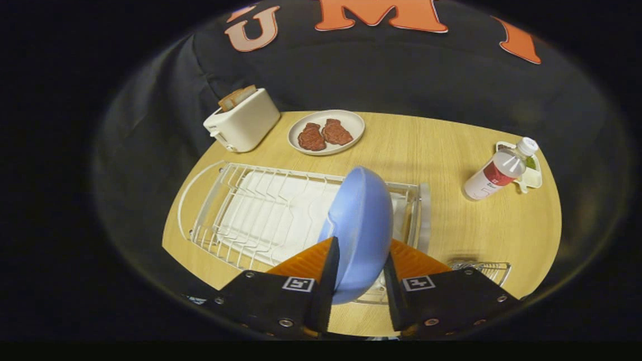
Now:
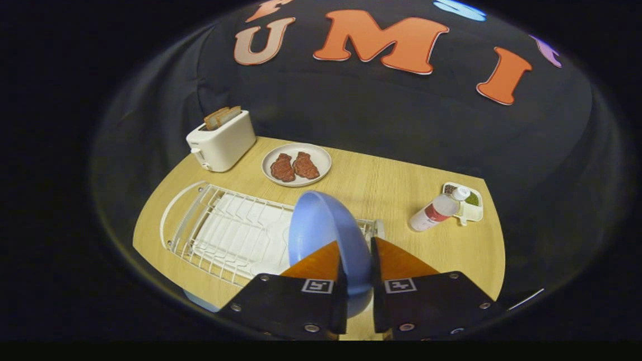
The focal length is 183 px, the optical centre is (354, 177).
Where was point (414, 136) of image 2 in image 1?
[454, 91]
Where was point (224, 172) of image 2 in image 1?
[250, 151]
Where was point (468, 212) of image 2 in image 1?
[526, 178]
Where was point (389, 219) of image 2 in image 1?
[439, 186]
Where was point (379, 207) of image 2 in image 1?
[426, 172]
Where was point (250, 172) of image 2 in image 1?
[277, 147]
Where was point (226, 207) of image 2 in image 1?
[248, 185]
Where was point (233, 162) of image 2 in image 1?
[258, 139]
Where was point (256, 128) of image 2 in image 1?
[278, 105]
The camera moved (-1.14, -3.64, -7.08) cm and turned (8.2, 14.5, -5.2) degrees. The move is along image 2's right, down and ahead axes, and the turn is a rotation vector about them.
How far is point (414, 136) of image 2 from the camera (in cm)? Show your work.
Same point in image 1: (454, 91)
Lens distortion: too large to triangulate
Depth ≈ 58.8 cm
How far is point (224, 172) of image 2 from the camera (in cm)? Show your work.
Same point in image 1: (250, 151)
Lens distortion: too large to triangulate
Depth ≈ 42.9 cm
